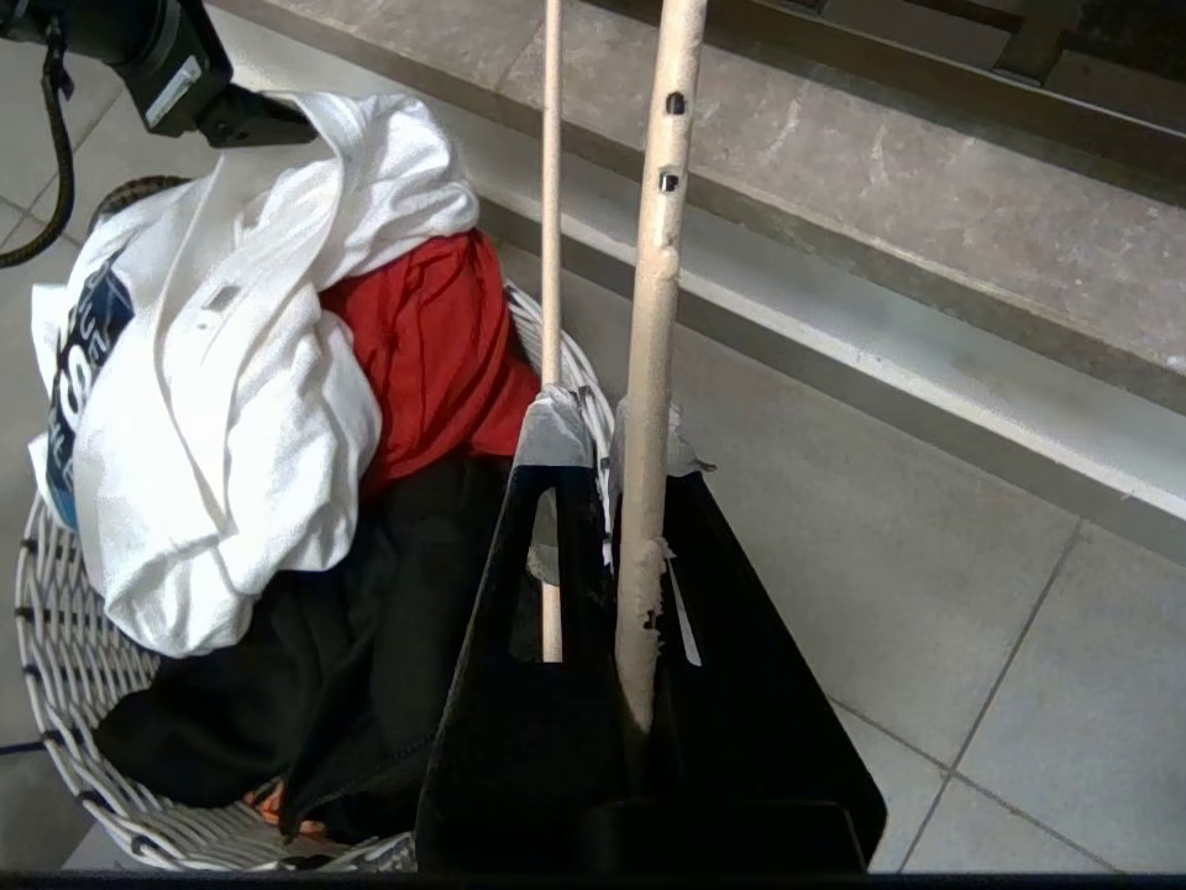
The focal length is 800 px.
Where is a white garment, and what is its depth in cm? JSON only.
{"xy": [227, 418], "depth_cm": 36.2}
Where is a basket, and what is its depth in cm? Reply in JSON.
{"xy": [85, 665], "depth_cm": 48.6}
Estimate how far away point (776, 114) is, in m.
0.509
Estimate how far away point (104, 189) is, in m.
1.019
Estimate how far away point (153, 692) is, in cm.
46.3
